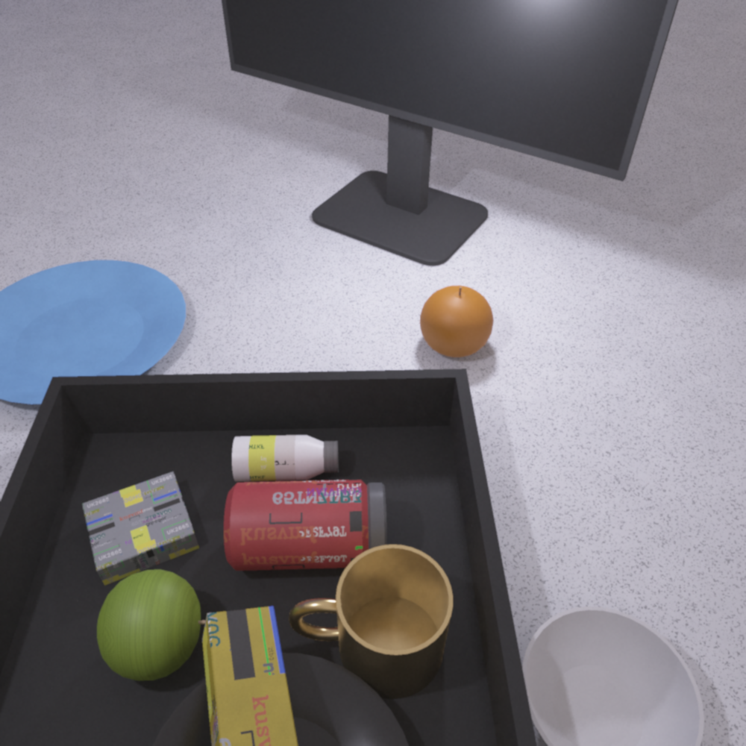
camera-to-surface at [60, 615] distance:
557 millimeters
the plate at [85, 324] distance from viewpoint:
811 millimeters
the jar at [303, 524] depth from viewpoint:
542 millimeters
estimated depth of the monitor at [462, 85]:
808 millimeters
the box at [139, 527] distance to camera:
587 millimeters
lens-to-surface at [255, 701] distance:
425 millimeters
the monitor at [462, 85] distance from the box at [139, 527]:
611 millimeters
